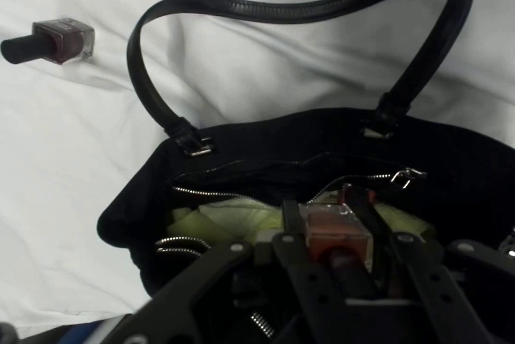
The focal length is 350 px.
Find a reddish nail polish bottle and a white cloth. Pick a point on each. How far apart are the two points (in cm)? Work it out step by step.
Reddish nail polish bottle: at (59, 42), depth ≈ 27.9 cm
White cloth: at (59, 135), depth ≈ 37.0 cm
Gap across the image ≈ 8.3 cm
Depth gap = 37.0 − 27.9 = 9.1 cm
Distance = √(gap across the image² + depth gap²) = √(8.3² + 9.1²) = 12.3 cm
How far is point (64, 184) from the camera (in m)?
0.40
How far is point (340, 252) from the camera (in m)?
0.13
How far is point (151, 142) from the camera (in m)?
0.35
